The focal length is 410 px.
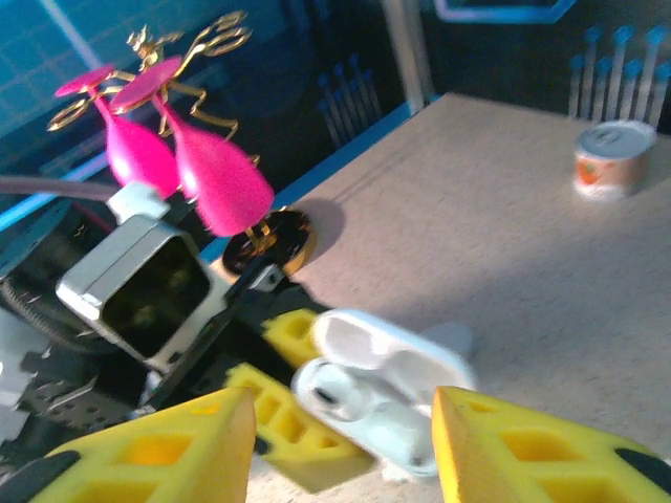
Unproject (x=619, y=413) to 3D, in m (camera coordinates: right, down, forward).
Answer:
(0.234, 0.131, 0.337)

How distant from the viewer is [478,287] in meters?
0.471

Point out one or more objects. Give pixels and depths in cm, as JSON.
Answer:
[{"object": "case", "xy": [393, 393], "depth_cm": 14.1}]

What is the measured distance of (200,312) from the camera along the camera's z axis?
19.6 cm

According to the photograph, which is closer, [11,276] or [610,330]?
[11,276]

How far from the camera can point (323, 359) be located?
0.155 metres

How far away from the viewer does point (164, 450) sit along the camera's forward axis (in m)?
0.072

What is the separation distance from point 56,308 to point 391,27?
76.0cm

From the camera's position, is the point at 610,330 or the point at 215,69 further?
the point at 215,69

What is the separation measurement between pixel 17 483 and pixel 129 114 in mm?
611

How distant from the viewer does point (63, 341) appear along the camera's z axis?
0.700 ft

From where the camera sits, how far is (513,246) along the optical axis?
494 mm

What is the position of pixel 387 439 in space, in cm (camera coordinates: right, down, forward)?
(1.7, 6.2, 13.7)

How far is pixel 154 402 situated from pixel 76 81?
0.526 m

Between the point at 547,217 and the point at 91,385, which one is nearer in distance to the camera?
the point at 91,385

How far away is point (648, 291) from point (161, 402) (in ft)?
1.453

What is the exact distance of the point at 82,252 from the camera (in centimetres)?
21.5

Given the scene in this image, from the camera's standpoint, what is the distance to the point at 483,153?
63.9 cm
